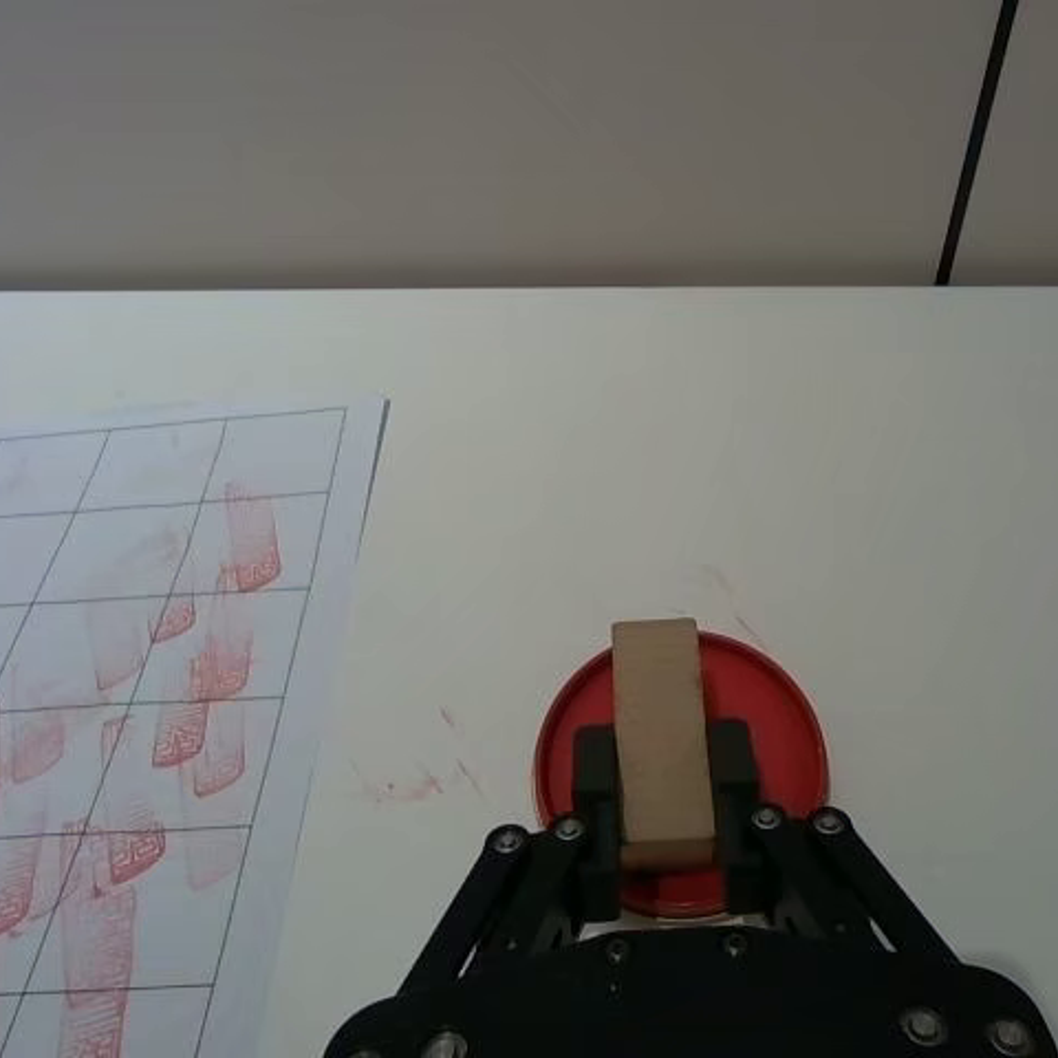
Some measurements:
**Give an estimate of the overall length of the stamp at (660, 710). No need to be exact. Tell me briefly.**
The span of the stamp at (660, 710) along its longest direction is 2 inches.

